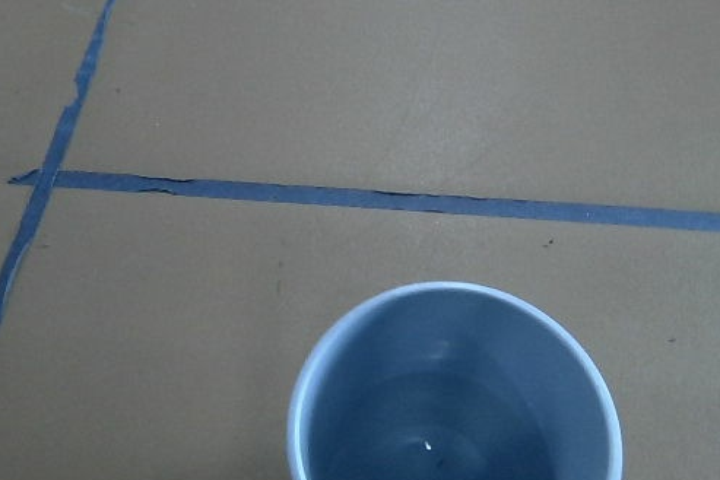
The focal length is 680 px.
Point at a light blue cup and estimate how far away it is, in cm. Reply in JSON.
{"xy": [454, 435], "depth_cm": 24.6}
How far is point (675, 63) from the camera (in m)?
0.353
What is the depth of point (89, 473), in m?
0.263
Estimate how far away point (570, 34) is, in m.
0.364
